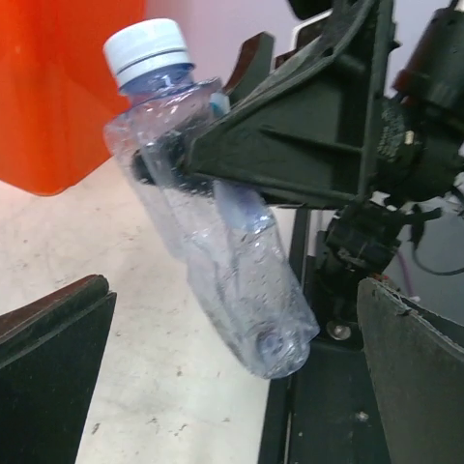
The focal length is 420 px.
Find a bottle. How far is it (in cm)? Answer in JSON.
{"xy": [213, 217], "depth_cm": 17.9}
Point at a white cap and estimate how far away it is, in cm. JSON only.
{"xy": [147, 47], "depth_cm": 16.0}
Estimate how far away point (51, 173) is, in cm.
57.2
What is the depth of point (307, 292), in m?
0.561
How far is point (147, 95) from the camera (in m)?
0.165
